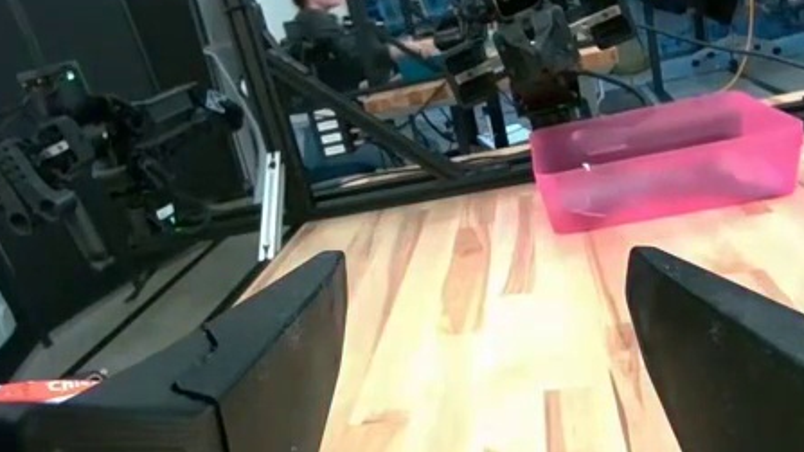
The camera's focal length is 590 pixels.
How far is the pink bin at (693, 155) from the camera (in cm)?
54.0
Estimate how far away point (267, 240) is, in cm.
73.1
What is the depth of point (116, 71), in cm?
334.6
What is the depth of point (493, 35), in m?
0.58
